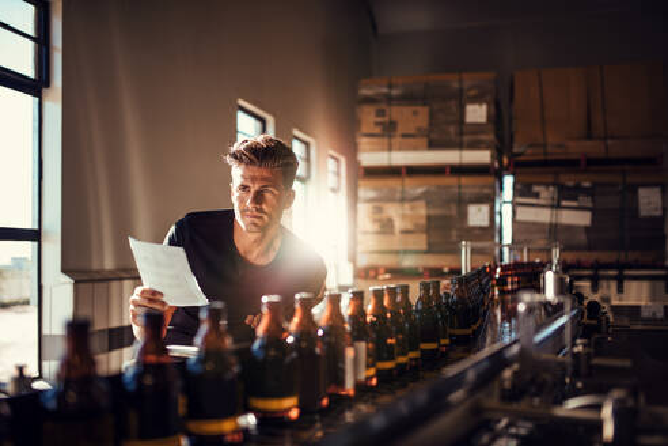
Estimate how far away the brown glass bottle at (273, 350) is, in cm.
110.5
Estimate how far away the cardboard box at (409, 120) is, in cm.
564.1
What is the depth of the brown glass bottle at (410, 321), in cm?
160.2
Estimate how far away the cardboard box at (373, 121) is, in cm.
577.3
